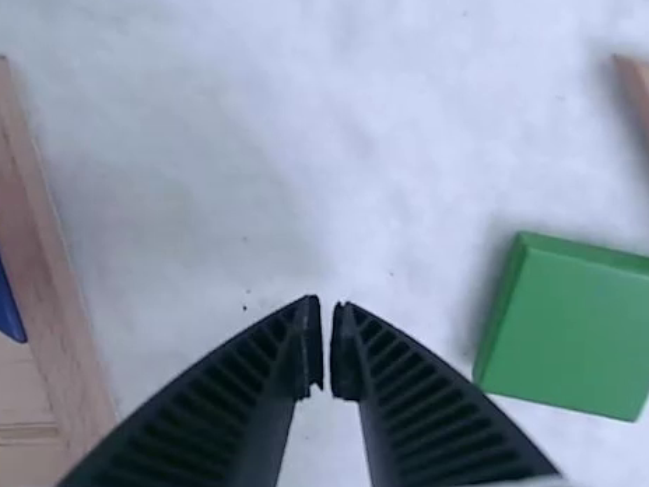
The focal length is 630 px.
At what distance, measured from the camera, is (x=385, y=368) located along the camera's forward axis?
10.6 cm

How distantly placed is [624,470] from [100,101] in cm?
14.3

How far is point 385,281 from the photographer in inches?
5.28

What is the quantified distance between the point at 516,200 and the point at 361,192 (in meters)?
0.03

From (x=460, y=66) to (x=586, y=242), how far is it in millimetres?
45

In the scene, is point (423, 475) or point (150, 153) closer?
point (423, 475)

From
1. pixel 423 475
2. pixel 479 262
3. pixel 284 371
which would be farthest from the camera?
pixel 479 262

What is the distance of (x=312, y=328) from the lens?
11.9cm

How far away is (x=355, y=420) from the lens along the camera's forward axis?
150 millimetres

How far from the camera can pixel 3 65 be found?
11.8 centimetres

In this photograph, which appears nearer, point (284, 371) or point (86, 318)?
point (284, 371)

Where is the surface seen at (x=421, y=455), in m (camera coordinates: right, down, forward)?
(0.013, 0.029, 0.086)

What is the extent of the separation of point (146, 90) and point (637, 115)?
3.64 inches

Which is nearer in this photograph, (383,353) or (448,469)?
(448,469)

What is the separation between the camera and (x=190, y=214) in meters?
0.13

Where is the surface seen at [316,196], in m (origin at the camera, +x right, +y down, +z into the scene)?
(-0.002, -0.009, 0.127)

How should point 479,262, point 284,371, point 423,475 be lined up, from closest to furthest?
point 423,475
point 284,371
point 479,262

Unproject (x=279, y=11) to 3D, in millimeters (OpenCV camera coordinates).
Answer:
(-8, -42, 113)

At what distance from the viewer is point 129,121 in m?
0.12

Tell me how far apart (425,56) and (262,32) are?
30mm

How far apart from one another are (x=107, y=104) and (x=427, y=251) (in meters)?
0.07

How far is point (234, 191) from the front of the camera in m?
0.13

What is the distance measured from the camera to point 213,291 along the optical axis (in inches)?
5.46
